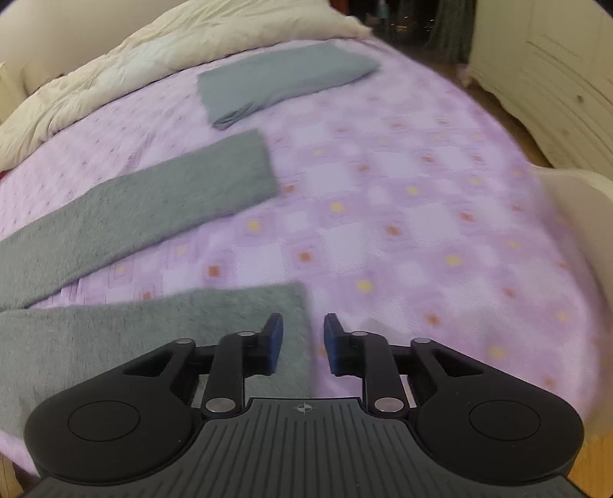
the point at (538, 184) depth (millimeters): 226
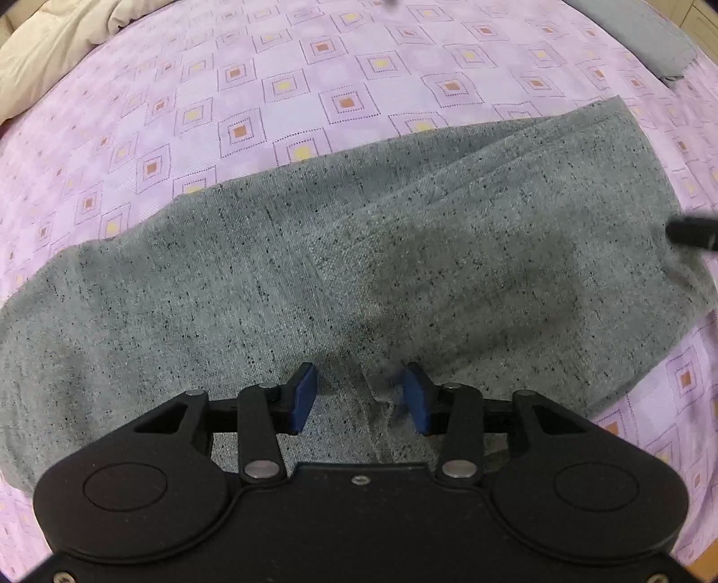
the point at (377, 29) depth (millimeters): 225
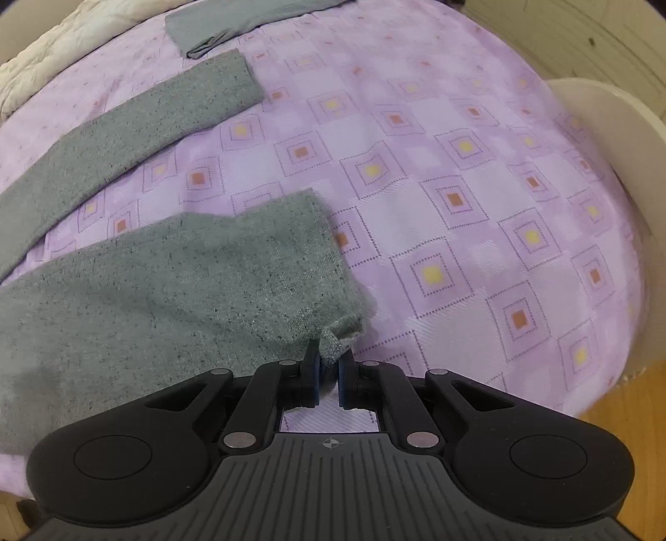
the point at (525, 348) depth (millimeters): 146
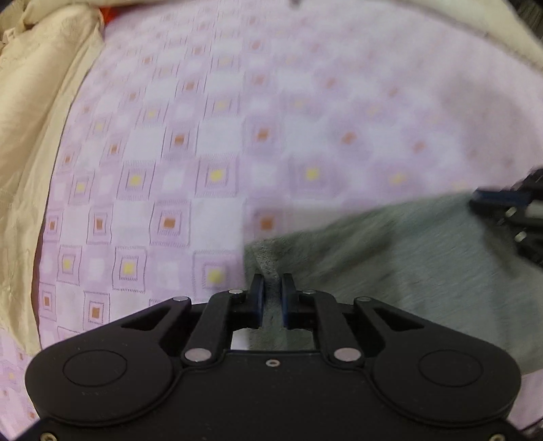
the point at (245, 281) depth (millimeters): 154
